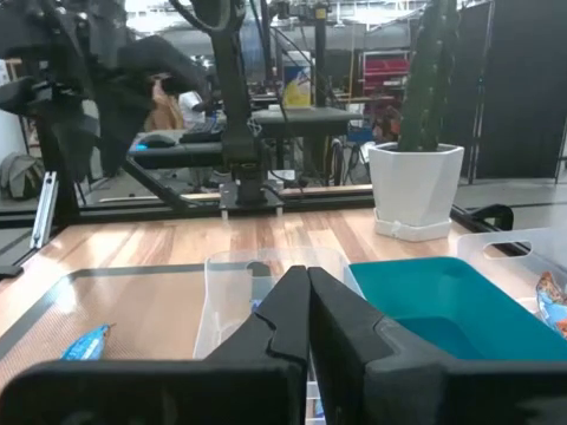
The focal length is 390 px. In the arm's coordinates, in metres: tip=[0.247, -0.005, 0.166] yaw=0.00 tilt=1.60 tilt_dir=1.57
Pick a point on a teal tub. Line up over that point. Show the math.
Teal tub: pixel (431, 293)
Where the gripper would land: below the picture
Offset right in the picture: about 0.164 m
Offset up in the picture: about 0.261 m
Picture right, in the arm's axes = (cos(yaw), sin(yaw)) = (cos(0.00), sin(0.00)) = (1.000, 0.000)
Picture up, in the arm's axes = (-sin(yaw), cos(yaw)) = (0.000, 1.000)
Move = offset right * picture right + offset up * picture up = 0.164 * (1.000, 0.000) + 0.261 * (0.000, 1.000) = (0.164, 0.261) m
Target = tip + move = (0.247, -0.005) + (0.164, 0.261) = (0.411, 0.256) m
Length of the move = sqrt(0.164^2 + 0.261^2) = 0.308 m
Already lined up (within 0.02 m)? 0.308 >= 0.02, so no
